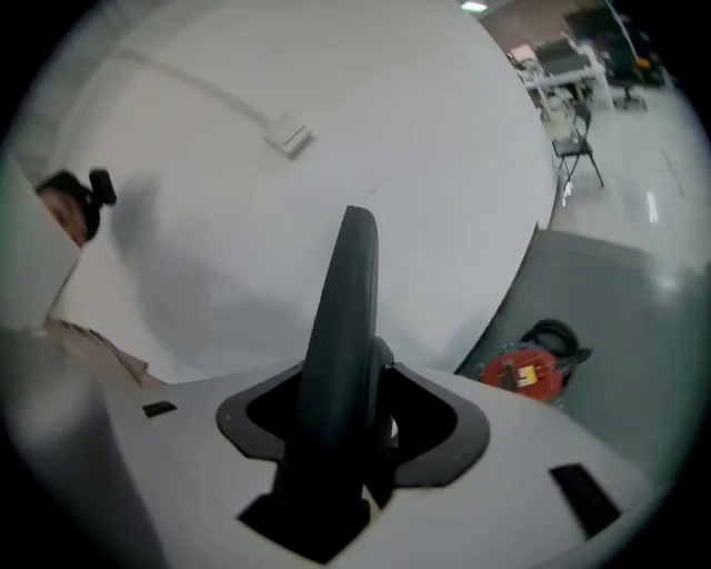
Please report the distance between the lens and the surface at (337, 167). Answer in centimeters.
It's about 39.4 centimeters away.
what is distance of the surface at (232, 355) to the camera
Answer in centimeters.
It's 44.1 centimeters away.
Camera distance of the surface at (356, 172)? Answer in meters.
About 0.414 meters from the camera.
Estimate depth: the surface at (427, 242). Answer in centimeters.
55.0 centimeters from the camera.
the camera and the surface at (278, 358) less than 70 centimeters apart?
yes
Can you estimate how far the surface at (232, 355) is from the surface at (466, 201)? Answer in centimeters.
100.1 centimeters
